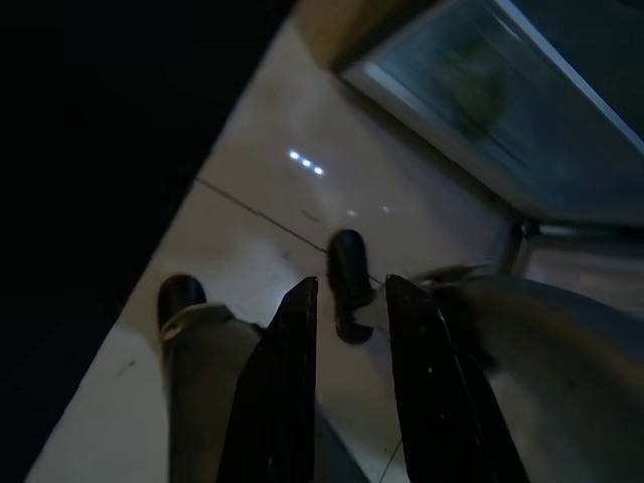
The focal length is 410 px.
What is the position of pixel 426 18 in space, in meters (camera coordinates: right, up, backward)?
(0.107, 0.241, -0.444)

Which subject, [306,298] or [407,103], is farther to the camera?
[407,103]

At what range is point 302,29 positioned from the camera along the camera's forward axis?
631 millimetres

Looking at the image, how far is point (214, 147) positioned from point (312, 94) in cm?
17.7

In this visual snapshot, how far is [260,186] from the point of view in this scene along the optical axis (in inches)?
24.99

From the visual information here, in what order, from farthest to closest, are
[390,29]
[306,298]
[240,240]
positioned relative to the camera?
[240,240]
[390,29]
[306,298]

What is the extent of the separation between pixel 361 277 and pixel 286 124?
10.49 inches

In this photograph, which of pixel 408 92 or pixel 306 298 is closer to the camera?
pixel 306 298

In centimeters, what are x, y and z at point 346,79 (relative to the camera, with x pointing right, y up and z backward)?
(3.0, 25.2, -64.4)

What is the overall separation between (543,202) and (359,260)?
0.389 meters

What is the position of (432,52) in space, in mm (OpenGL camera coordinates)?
(136, 244, -533)

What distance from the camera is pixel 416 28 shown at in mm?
468

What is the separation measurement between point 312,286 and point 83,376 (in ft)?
1.973

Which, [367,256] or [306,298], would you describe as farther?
[367,256]

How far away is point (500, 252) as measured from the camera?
842mm

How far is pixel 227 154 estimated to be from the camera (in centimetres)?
61.3

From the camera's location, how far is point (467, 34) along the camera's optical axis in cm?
47.2

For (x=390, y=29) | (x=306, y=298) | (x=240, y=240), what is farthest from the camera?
(x=240, y=240)

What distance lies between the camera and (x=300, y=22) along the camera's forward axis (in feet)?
2.063

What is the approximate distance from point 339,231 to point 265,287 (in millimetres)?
155

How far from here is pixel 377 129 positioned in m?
0.697

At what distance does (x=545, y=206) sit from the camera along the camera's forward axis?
774mm

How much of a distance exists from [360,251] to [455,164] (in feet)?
0.886
